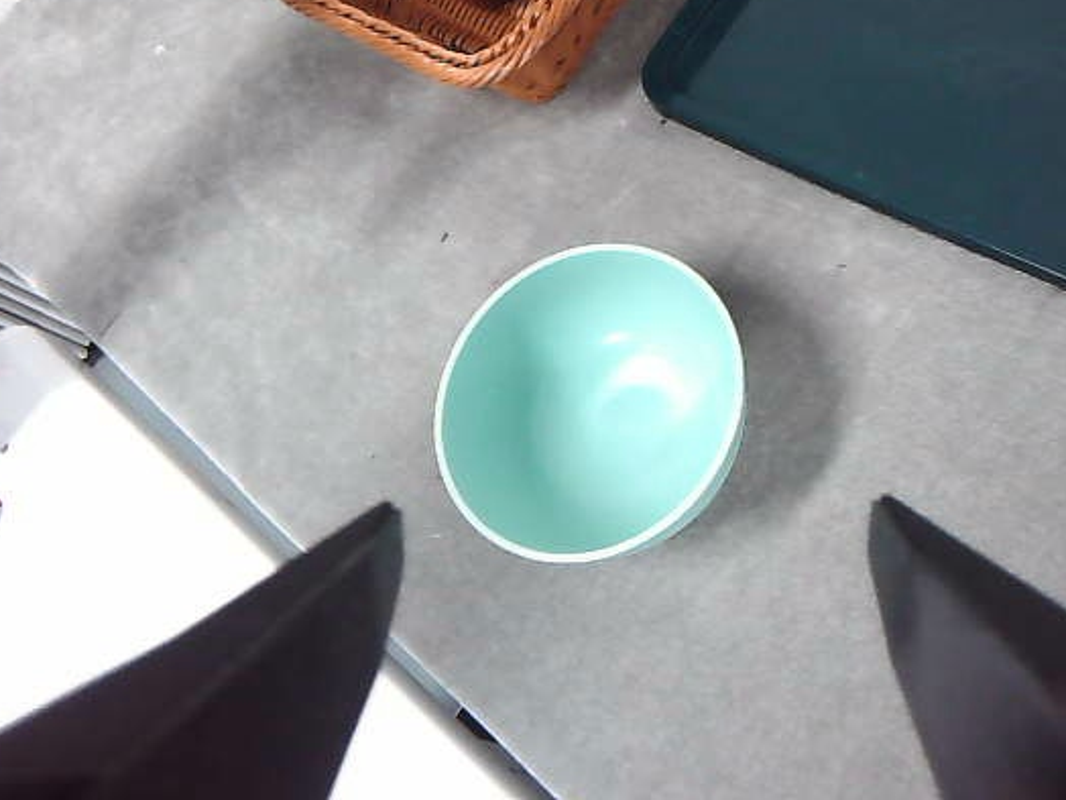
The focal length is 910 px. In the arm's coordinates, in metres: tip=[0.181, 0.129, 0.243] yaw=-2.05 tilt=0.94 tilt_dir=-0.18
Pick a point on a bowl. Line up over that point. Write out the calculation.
Bowl: pixel (588, 400)
Going straight down, the gripper lands at: (888, 707)
Gap right in the image ~ -0.105 m
Gap up in the image ~ 0.120 m
Image right, in the arm's axes = (cos(yaw), sin(yaw)) = (cos(-2.05), sin(-2.05)) = (-0.461, -0.887)
Image up, in the arm's axes = (-sin(yaw), cos(yaw)) = (0.887, -0.461)
Move = gap right * image right + gap up * image up = -0.105 * (-0.461, -0.887) + 0.120 * (0.887, -0.461) = (0.155, 0.038) m
New position = tip + move = (0.181, 0.129) + (0.155, 0.038) = (0.336, 0.167) m
Length of the move = sqrt(0.155**2 + 0.038**2) = 0.160 m
Lined up already (within 0.02 m)? 0.160 >= 0.02, so no
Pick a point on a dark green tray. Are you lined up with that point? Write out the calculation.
Dark green tray: pixel (983, 58)
Going straight down, the gripper lands at: (888, 707)
Gap right in the image ~ 0.074 m
Gap up in the image ~ 0.247 m
Image right, in the arm's axes = (cos(yaw), sin(yaw)) = (cos(-2.05), sin(-2.05)) = (-0.461, -0.887)
Image up, in the arm's axes = (-sin(yaw), cos(yaw)) = (0.887, -0.461)
Move = gap right * image right + gap up * image up = 0.074 * (-0.461, -0.887) + 0.247 * (0.887, -0.461) = (0.185, -0.180) m
New position = tip + move = (0.181, 0.129) + (0.185, -0.180) = (0.366, -0.051) m
Length of the move = sqrt(0.185**2 + (-0.180)**2) = 0.258 m
Lined up (within 0.02 m)? 0.258 >= 0.02, so no
